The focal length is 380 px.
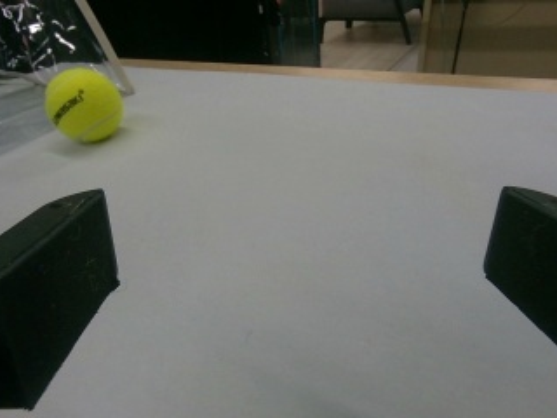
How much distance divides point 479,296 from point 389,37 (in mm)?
3053

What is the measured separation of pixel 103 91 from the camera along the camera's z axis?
1.100ft

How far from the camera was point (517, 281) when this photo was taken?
0.081m

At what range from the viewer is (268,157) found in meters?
0.298

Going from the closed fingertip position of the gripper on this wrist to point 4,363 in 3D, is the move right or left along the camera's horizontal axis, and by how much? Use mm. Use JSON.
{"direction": "left", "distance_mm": 49}

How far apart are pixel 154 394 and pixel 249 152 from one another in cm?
20.2

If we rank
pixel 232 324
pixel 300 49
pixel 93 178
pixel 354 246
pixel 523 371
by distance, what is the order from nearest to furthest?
pixel 523 371, pixel 232 324, pixel 354 246, pixel 93 178, pixel 300 49

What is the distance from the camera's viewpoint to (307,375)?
0.488 ft

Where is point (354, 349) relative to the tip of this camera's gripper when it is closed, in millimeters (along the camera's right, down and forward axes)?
(24, 51, 43)

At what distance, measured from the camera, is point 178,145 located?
0.335m

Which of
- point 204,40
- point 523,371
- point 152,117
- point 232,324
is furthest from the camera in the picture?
point 204,40

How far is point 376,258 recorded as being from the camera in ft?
0.639

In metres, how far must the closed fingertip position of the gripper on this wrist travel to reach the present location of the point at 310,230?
0.108

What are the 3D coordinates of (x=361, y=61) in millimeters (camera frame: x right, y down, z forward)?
(526, -938, 2414)

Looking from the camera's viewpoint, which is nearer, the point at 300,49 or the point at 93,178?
the point at 93,178

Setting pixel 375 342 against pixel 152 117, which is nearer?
pixel 375 342

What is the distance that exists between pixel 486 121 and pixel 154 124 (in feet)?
0.994

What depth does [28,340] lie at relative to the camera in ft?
0.199

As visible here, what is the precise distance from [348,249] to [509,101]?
0.762 ft

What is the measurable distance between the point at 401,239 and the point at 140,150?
9.46 inches

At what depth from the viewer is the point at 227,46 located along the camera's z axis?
138.4cm

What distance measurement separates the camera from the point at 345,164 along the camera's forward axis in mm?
276

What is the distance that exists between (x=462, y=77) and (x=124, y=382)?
1.475ft

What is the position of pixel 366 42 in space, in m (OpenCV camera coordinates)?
(0.643, -1.219, 2.772)

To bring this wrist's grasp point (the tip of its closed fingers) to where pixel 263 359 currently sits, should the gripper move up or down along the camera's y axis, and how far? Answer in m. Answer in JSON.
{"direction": "down", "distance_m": 0.056}

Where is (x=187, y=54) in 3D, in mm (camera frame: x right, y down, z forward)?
(-315, -531, 1295)

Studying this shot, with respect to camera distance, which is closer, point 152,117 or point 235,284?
point 235,284
